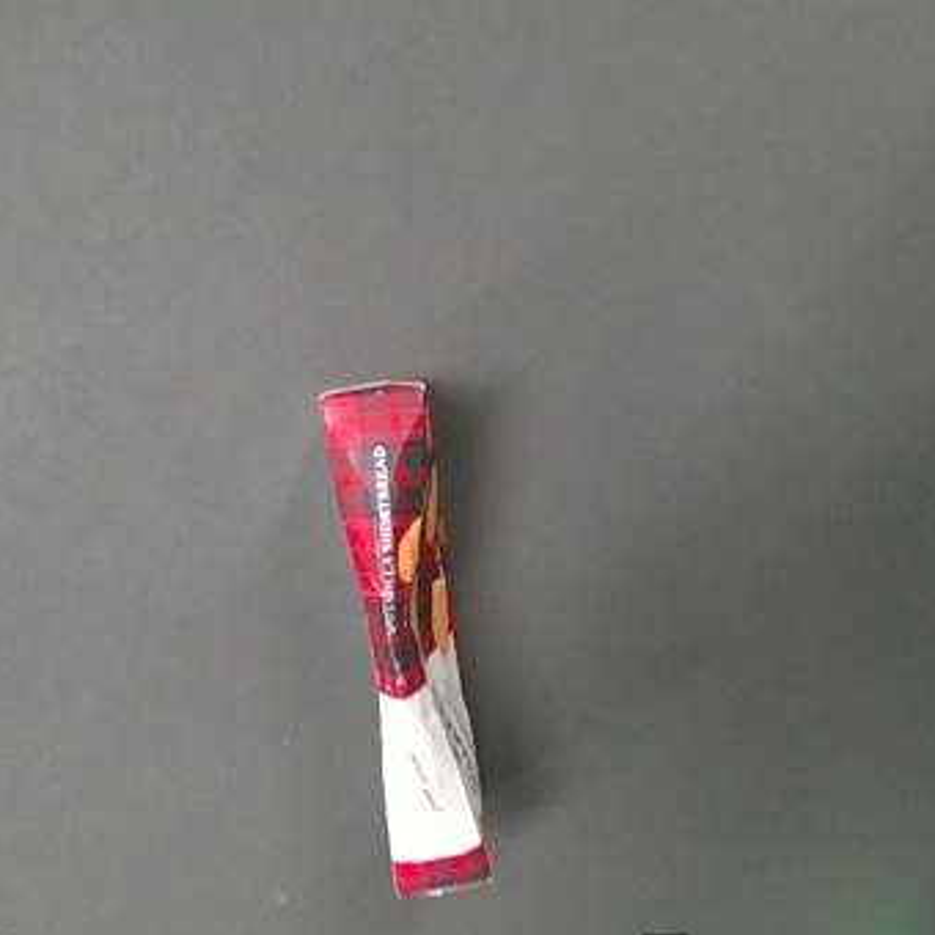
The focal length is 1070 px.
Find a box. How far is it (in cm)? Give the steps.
Location: (411, 633)
Edges: (372, 383), (450, 886)
Size in the image = sqrt((450 - 372)^2 + (886 - 383)^2) = 509 px
True size ≈ 21.3 cm
Distance = focal length * true size / size in the image = 1070 * 21.3 / 509 = 44.8 cm
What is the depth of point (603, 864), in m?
0.561
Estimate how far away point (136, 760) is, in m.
0.543
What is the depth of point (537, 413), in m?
0.512
